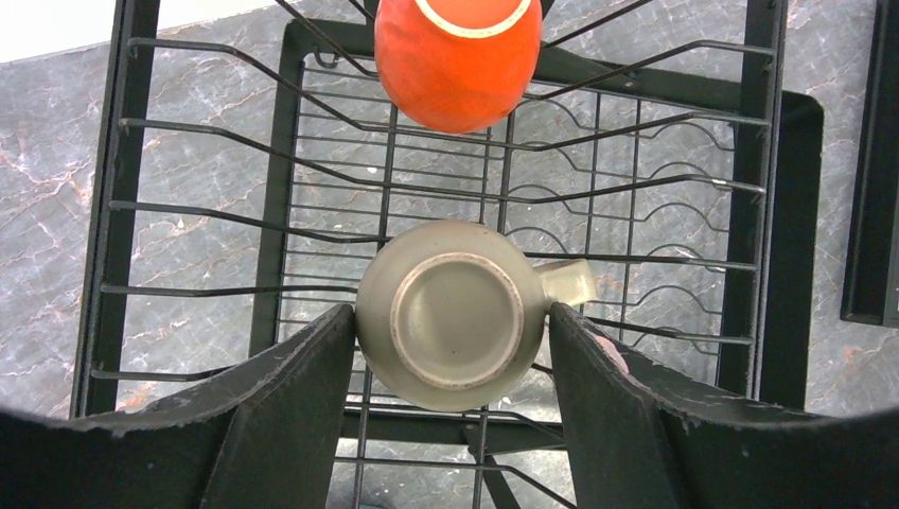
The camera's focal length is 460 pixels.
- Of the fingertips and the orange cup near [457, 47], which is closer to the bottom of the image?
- the fingertips
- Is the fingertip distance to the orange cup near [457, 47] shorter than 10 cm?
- yes
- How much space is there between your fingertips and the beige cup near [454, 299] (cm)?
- 2.1 cm
